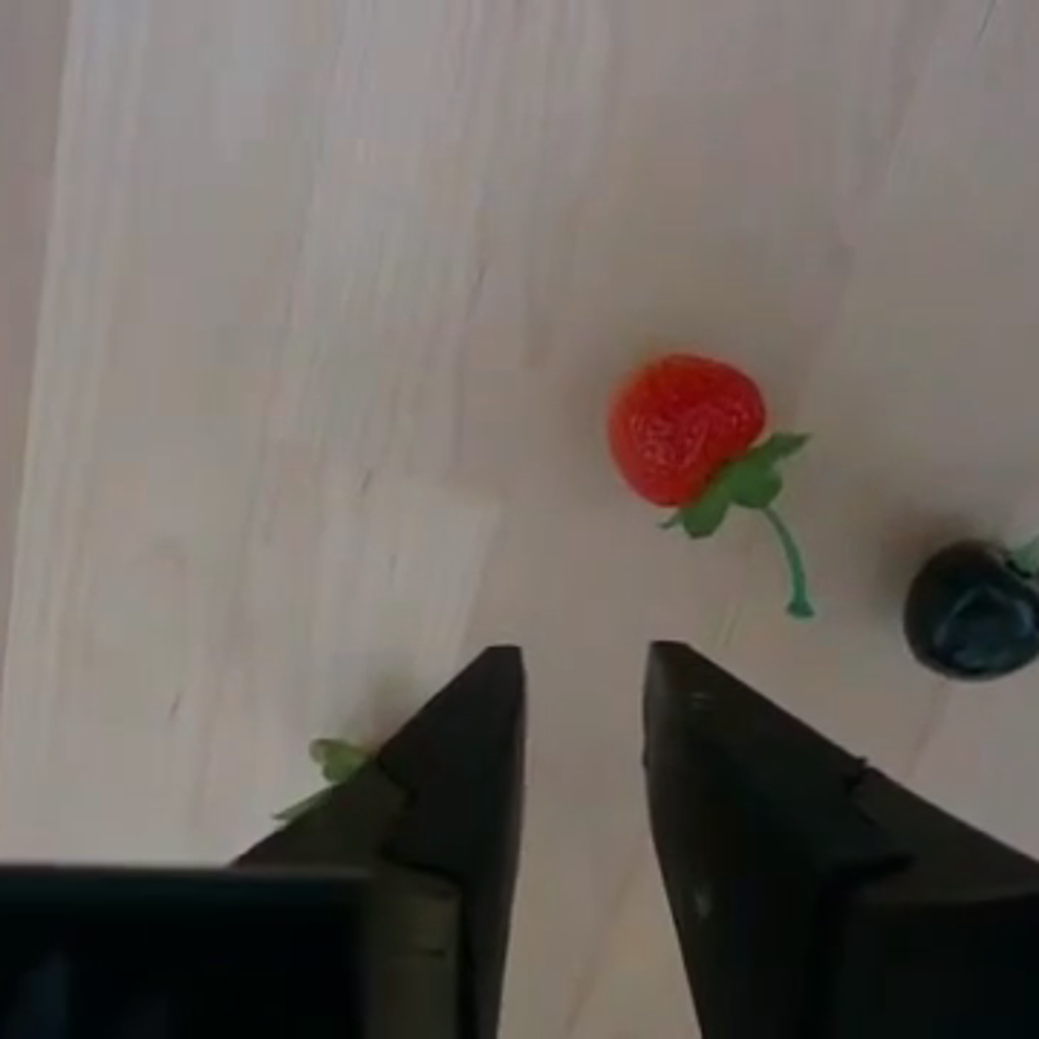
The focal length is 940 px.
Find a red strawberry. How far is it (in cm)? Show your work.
Position in the image: (696, 466)
Edge pixels: (686, 529), (782, 434)
Apparent span = sqrt((782 - 686)**2 + (529 - 434)**2) = 135 px
Real span ~ 2.4 cm
Distance = focal length * real span / apparent span = 940 * 2.4 / 135 = 16.7 cm
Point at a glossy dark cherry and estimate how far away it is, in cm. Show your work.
Position in the image: (985, 610)
Edge pixels: (939, 671), (1014, 566)
Apparent span = sqrt((1014 - 939)**2 + (671 - 566)**2) = 129 px
Real span ~ 2.2 cm
Distance = focal length * real span / apparent span = 940 * 2.2 / 129 = 16.0 cm
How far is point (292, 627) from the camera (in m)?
0.186
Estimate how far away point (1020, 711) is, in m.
0.179
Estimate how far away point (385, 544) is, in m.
0.180
